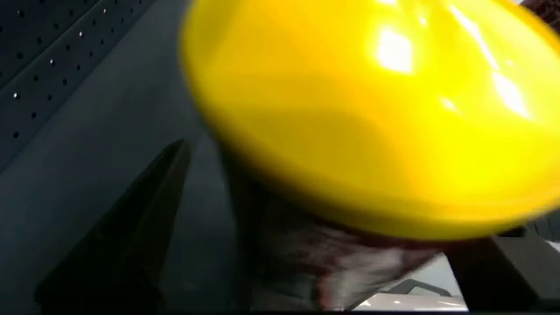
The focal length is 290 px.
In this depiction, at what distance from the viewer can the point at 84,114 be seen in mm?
304

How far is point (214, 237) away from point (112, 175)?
0.381 feet

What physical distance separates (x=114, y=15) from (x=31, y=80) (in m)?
0.149

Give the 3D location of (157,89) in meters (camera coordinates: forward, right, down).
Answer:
(0.333, -0.142, -0.086)

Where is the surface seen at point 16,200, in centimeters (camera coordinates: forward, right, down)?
(24.3, -22.4, 3.1)

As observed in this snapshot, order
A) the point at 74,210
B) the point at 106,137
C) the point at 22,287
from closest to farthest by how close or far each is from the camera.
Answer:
the point at 22,287 < the point at 74,210 < the point at 106,137

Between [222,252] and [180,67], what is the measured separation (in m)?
0.243

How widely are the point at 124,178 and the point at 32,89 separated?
5.13 inches

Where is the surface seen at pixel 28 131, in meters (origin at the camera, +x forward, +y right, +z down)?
(0.277, -0.244, -0.031)

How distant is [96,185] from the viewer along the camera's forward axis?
257 mm

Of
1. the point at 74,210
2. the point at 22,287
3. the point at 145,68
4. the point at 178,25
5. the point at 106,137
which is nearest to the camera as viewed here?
the point at 22,287

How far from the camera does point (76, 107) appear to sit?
30.9 cm

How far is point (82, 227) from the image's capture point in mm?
235

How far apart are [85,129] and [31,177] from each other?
0.064 meters

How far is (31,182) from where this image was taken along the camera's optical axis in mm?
254

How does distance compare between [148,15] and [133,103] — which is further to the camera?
[148,15]

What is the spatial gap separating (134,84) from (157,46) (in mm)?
77

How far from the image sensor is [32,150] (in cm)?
27.3

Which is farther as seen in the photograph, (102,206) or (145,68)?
(145,68)

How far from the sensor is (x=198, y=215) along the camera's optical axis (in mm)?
247

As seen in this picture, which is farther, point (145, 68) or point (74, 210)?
point (145, 68)

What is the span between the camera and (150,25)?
406mm

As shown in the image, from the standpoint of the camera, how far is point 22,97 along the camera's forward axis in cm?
26.8
